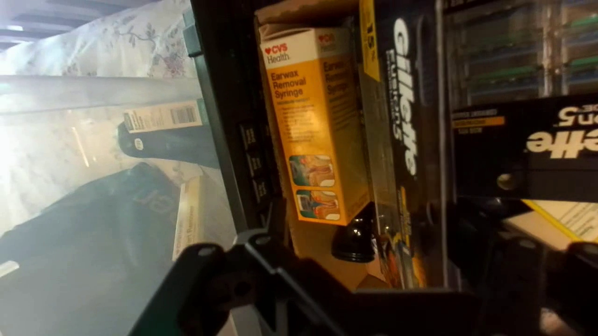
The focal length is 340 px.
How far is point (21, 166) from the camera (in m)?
0.607
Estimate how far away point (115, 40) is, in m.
0.442
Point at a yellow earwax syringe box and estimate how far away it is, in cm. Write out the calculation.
Position in the image: (306, 52)
Endpoints: (303, 28), (328, 223)
Apparent size = sqrt((328 - 303)^2 + (223 - 28)^2) = 197 px
Actual size: about 13.1 cm
Depth = focal length * actual size / apparent size = 340 * 13.1 / 197 = 22.6 cm
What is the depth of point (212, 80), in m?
0.217
